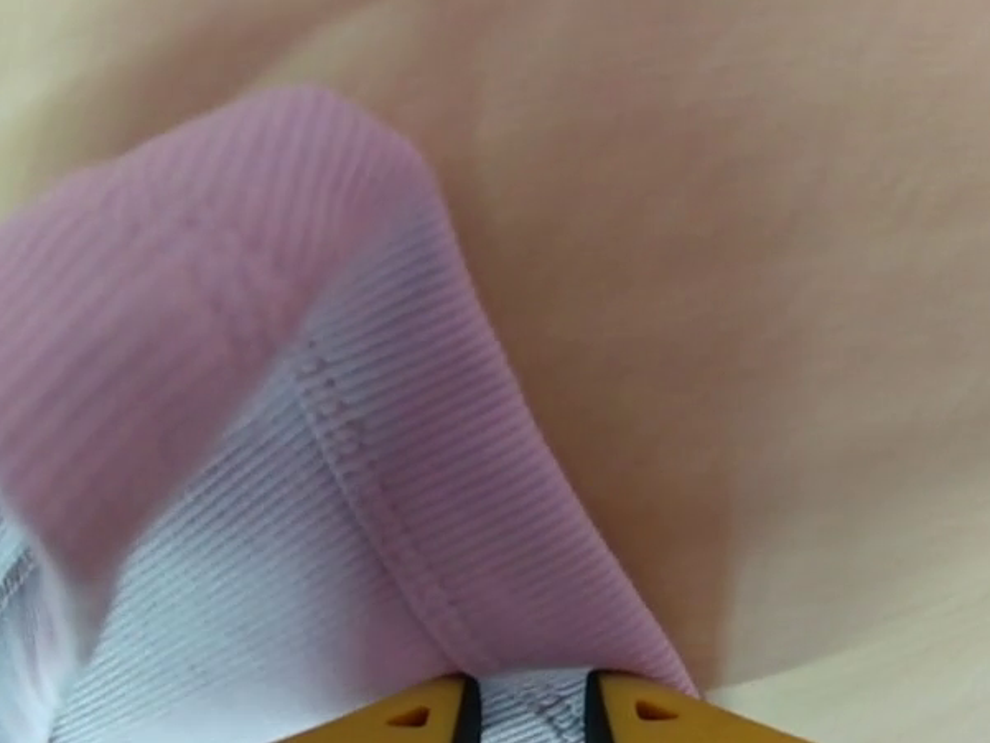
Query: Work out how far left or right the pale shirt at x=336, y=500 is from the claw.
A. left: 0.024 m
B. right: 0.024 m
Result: A. left: 0.024 m
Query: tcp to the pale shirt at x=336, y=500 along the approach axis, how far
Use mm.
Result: 6 mm
